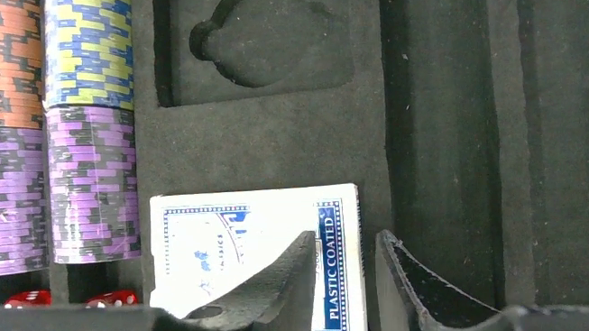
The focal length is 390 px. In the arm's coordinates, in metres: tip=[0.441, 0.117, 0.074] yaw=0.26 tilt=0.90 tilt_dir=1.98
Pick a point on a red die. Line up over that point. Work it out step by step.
Red die: at (41, 295)
Spot straight below the gripper: (345, 236)
Error right in the picture: about -0.171 m
Error up in the picture: about -0.038 m
Picture right, in the arm's axes = (cos(yaw), sin(yaw)) = (cos(0.26), sin(0.26)) = (0.966, 0.257)
Picture up, in the arm's axes = (-sin(yaw), cos(yaw)) = (-0.257, 0.966)
Move = error right * picture right + error up * picture up = -0.171 * (0.966, 0.257) + (-0.038) * (-0.257, 0.966) = (-0.155, -0.081) m
Goal = tip + move = (0.441, 0.117) + (-0.155, -0.081) = (0.286, 0.036) m
Length of the move = sqrt((-0.155)^2 + (-0.081)^2) = 0.175 m
Lined up to begin with (within 0.02 m)? 0.175 >= 0.02, so no
